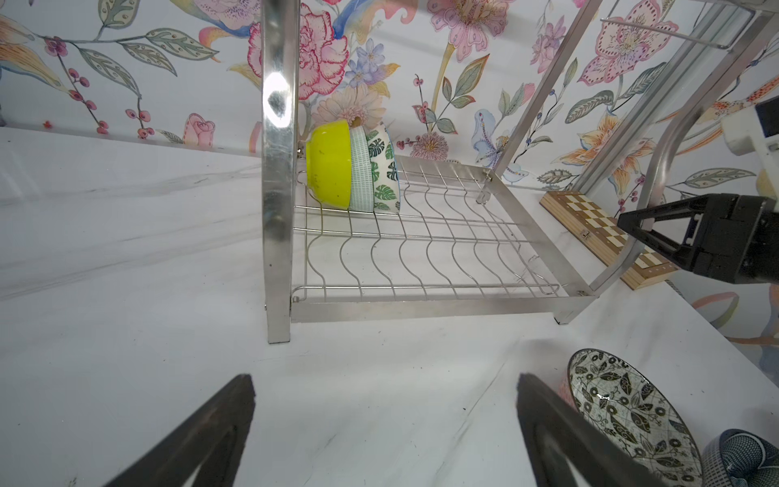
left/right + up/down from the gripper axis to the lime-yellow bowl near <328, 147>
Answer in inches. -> Shift 2.5 in to the left and 1.2 in up.
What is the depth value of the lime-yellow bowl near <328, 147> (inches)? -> 12.9 in, roughly.
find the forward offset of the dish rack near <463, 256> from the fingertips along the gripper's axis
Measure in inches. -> The dish rack near <463, 256> is 12.4 in ahead.
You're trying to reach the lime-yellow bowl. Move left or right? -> It's left for the lime-yellow bowl.
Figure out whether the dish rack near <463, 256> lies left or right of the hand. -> Right, no doubt.
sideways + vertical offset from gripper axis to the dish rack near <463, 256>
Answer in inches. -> The in-plane displacement from the gripper axis to the dish rack near <463, 256> amounts to 5.1 in to the right and 5.3 in down.
